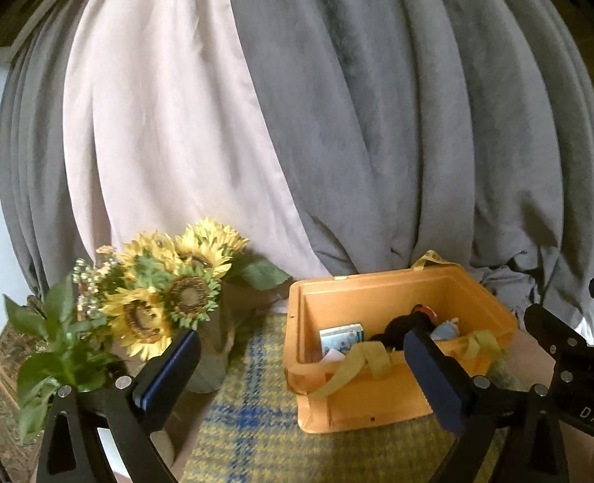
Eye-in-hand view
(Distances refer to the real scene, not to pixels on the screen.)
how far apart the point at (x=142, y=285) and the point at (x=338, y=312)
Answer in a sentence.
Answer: From the point at (x=142, y=285) to the point at (x=338, y=312) it is 0.292 metres.
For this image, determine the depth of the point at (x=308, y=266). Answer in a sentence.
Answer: From the lens, the point at (x=308, y=266) is about 0.487 metres away.
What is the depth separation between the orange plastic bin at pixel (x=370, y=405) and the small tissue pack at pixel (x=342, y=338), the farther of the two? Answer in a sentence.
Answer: The front-to-back separation from the orange plastic bin at pixel (x=370, y=405) back to the small tissue pack at pixel (x=342, y=338) is 0.118 metres.
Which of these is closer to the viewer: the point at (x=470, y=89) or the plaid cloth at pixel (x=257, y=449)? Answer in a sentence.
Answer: Depth-wise, of the point at (x=470, y=89) and the plaid cloth at pixel (x=257, y=449), the nearer is the plaid cloth at pixel (x=257, y=449).
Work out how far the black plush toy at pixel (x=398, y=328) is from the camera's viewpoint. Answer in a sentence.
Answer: The depth of the black plush toy at pixel (x=398, y=328) is 0.325 metres.
